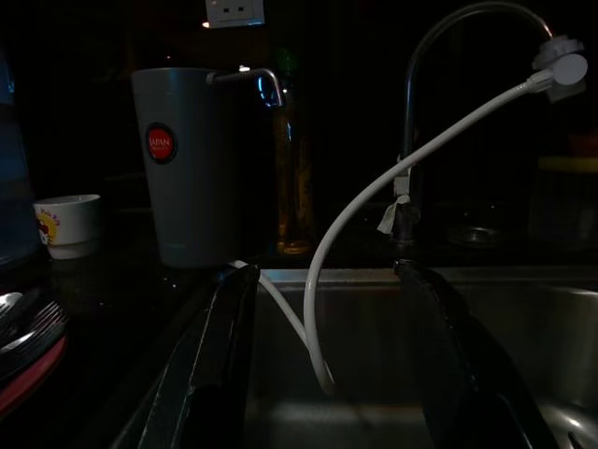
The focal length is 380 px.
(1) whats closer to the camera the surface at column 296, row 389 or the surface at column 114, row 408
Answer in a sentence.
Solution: Comparing the surface at column 296, row 389 and the surface at column 114, row 408, the smaller distance from the camera belongs to the surface at column 114, row 408.
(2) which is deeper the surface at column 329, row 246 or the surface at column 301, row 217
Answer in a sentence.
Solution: Of the surface at column 329, row 246 and the surface at column 301, row 217, the camera is farther from the surface at column 301, row 217.
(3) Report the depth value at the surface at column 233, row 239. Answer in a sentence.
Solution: Measured from the camera, the surface at column 233, row 239 is 505 millimetres away.
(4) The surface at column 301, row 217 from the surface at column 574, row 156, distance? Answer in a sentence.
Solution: The surface at column 574, row 156 lies at a distance from the surface at column 301, row 217 of about 364 millimetres.
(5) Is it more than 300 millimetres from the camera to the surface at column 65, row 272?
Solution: Yes
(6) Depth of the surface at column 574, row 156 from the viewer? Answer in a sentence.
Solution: From the lens, the surface at column 574, row 156 is about 496 millimetres away.
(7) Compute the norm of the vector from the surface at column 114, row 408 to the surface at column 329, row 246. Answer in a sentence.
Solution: The distance separating the surface at column 114, row 408 and the surface at column 329, row 246 is roughly 220 millimetres.
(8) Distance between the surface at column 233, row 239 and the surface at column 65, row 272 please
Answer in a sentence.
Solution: From the surface at column 233, row 239 to the surface at column 65, row 272 it is 222 millimetres.
